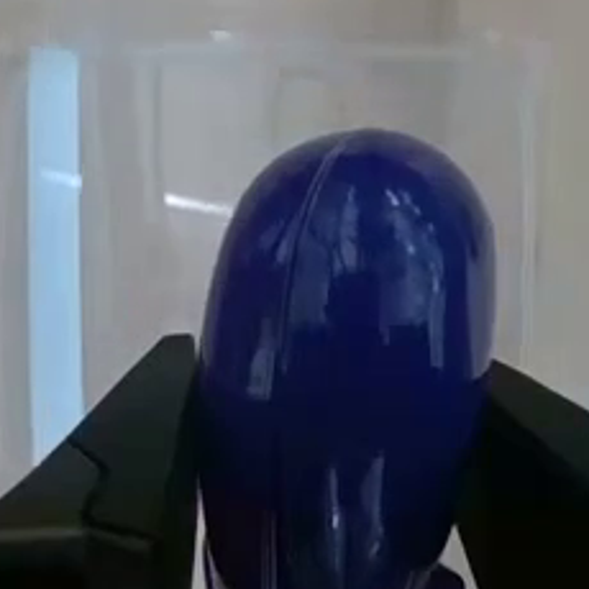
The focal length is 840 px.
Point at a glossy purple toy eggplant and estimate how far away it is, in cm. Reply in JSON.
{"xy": [344, 336], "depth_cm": 8.1}
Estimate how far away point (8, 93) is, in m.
0.193
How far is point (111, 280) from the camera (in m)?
0.190
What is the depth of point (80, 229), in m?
0.191
